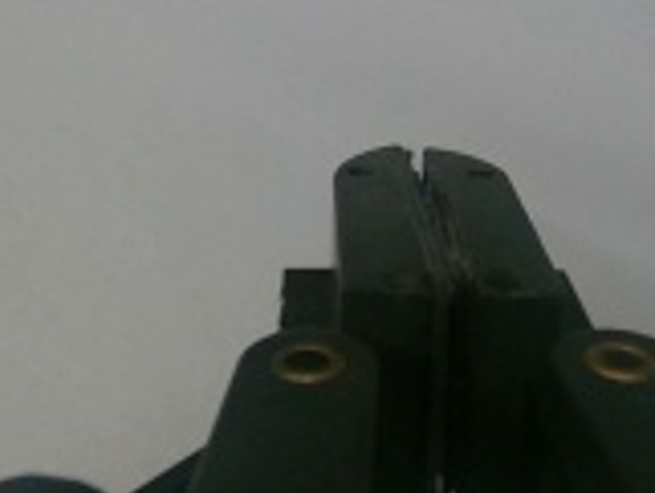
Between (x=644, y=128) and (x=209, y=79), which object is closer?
(x=644, y=128)

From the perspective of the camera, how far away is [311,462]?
6.2 cm

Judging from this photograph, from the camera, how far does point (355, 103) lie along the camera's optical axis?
20.2 cm

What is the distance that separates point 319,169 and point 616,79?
6.8 centimetres

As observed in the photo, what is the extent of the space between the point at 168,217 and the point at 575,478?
144 millimetres

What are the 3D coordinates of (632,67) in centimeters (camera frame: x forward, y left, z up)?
(19.2, -6.7, 4.0)

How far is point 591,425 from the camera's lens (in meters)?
0.066

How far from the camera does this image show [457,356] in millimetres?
80

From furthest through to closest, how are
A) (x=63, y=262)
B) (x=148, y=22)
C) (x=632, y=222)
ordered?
(x=148, y=22)
(x=63, y=262)
(x=632, y=222)

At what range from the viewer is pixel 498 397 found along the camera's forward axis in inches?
3.08

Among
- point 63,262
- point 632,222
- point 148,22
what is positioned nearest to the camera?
point 632,222

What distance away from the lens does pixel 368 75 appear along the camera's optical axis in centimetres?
20.5

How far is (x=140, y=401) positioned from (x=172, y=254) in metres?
0.032

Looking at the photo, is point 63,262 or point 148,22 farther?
point 148,22

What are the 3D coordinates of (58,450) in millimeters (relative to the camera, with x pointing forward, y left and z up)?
(182, 54, -40)

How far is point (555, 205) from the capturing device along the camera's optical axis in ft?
0.596

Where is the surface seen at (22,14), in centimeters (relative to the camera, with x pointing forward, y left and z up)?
(23.7, 8.3, 6.3)

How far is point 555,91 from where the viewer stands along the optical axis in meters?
0.193

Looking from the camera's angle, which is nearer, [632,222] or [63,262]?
[632,222]

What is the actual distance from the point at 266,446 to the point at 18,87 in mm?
187

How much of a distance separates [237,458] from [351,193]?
0.129ft

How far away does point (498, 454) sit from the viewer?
3.12 inches

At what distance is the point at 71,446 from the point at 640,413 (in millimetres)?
140
